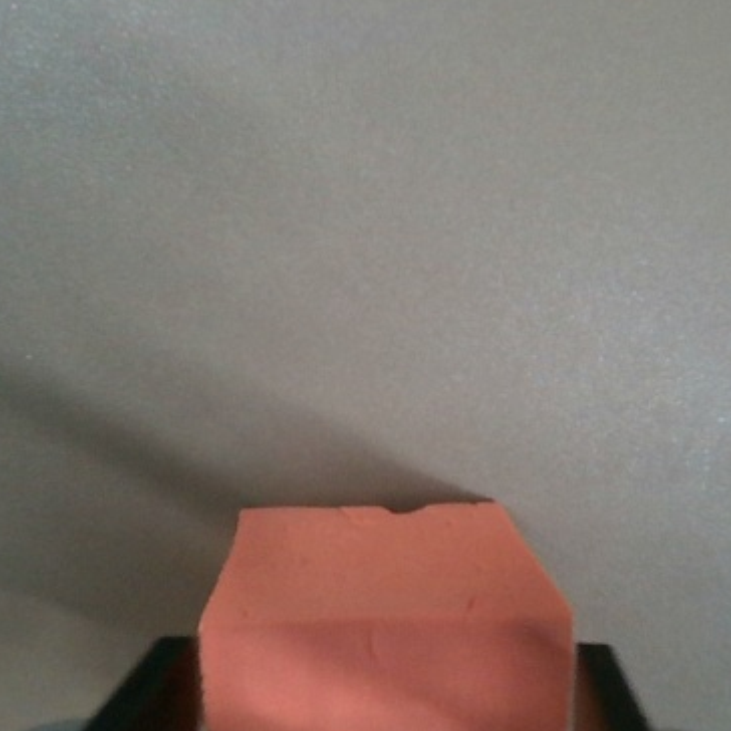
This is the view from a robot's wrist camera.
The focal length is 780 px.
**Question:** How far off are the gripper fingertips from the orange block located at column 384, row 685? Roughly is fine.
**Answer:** Looks like 4 centimetres.

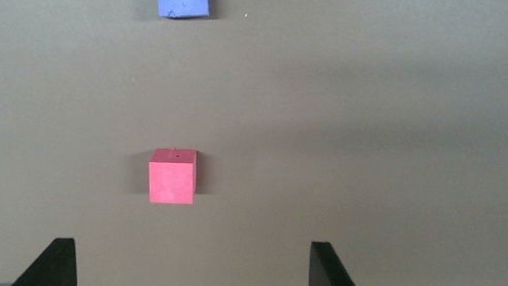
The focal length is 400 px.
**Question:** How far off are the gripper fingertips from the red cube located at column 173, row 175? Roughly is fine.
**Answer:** Looks like 38 centimetres.

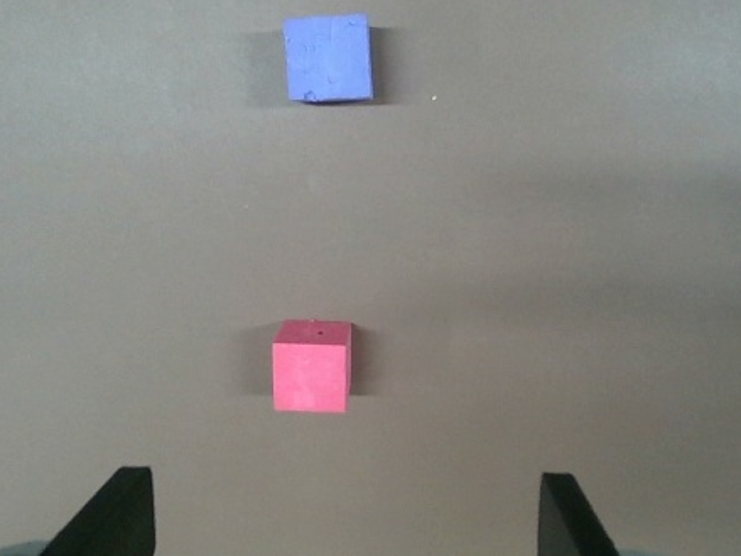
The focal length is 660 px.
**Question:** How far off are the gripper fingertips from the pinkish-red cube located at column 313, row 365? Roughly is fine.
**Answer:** Looks like 37 centimetres.

